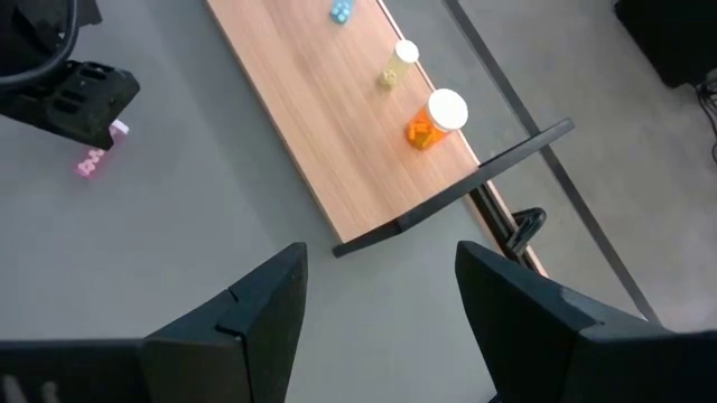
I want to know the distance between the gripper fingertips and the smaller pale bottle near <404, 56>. 12.5in
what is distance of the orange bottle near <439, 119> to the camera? 14.3in
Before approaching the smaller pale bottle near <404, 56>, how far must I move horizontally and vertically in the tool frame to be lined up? right 1.5in and up 2.4in
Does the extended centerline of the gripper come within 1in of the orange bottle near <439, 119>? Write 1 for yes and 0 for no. 0
